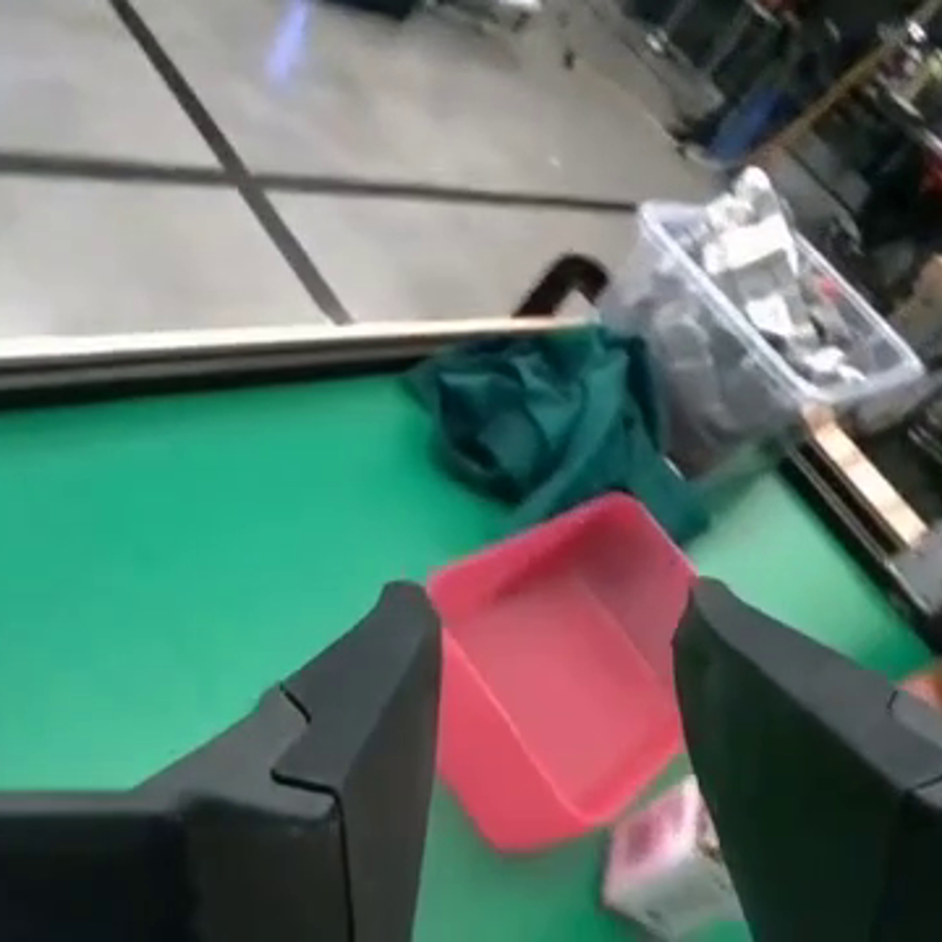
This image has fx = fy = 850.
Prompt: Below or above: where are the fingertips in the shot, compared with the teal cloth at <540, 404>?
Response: In the shot, the fingertips are below the teal cloth at <540, 404>.

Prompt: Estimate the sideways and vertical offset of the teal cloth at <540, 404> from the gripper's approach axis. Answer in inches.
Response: Move the gripper 1.1 inches to the right and 3.2 inches down.

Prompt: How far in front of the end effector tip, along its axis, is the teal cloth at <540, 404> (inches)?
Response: The teal cloth at <540, 404> is 16.3 inches ahead.

